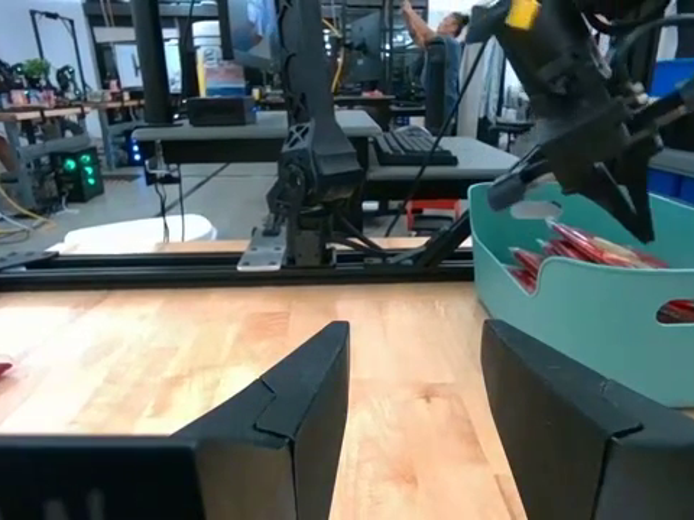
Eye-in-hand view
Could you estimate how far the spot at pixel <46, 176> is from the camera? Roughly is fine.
The spot at pixel <46, 176> has a depth from the camera of 423 centimetres.
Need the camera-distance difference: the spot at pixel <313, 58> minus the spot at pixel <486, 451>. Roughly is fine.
The camera's distance to the spot at pixel <313, 58> is greater than its distance to the spot at pixel <486, 451> by 20 centimetres.
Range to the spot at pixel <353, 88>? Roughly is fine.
In this image, the depth of the spot at pixel <353, 88> is roughly 359 centimetres.
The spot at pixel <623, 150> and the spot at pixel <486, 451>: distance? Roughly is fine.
The distance of the spot at pixel <623, 150> from the spot at pixel <486, 451> is about 23 centimetres.
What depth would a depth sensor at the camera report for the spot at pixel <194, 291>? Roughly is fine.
The spot at pixel <194, 291> sits 54 centimetres from the camera.
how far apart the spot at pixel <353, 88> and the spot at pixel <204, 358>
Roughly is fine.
distance from the spot at pixel <353, 88> to the spot at pixel <204, 358> is roughly 348 centimetres
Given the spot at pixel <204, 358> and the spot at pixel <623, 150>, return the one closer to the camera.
Of the spot at pixel <204, 358> and the spot at pixel <623, 150>, the shallower in depth is the spot at pixel <623, 150>.
